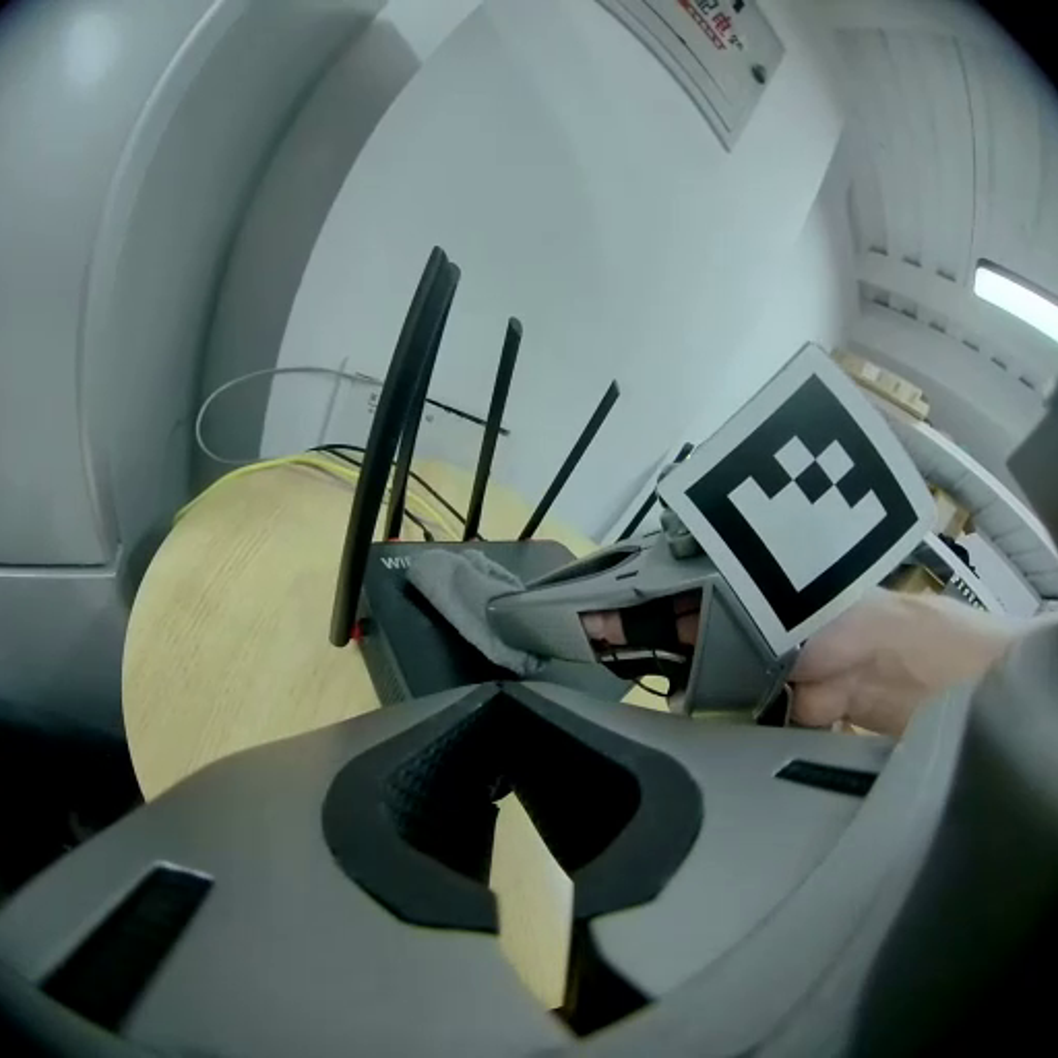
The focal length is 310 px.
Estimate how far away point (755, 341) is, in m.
0.738
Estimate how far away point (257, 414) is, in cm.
38.8
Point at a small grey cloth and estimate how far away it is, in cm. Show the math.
Position in the image: (459, 581)
Edge pixels: (458, 632), (514, 576)
Span in the image = sqrt((514 - 458)^2 + (632 - 576)^2) = 79 px
True span ≈ 4.9 cm
Depth = focal length * true span / span in the image = 310 * 4.9 / 79 = 19.2 cm
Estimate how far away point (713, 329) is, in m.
0.642
